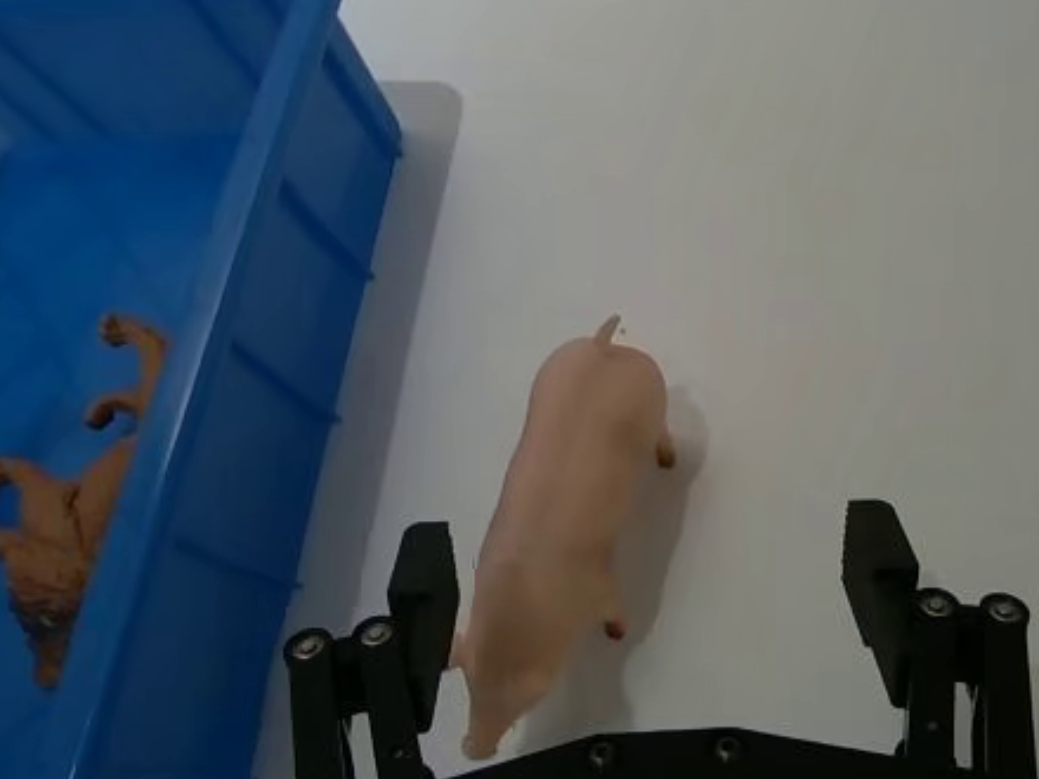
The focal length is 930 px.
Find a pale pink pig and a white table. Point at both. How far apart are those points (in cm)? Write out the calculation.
Pale pink pig: pixel (567, 520), depth ~ 19.7 cm
White table: pixel (1004, 93), depth ~ 28.3 cm
Offset across the image ~ 17.0 cm
Depth offset = 28.3 - 19.7 = 8.6 cm
Distance = sqrt(offset across the image**2 + depth offset**2) = sqrt(17.0**2 + 8.6**2) = 19.1 cm
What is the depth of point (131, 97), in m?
0.317
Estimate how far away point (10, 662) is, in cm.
25.1
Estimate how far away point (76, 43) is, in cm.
29.6
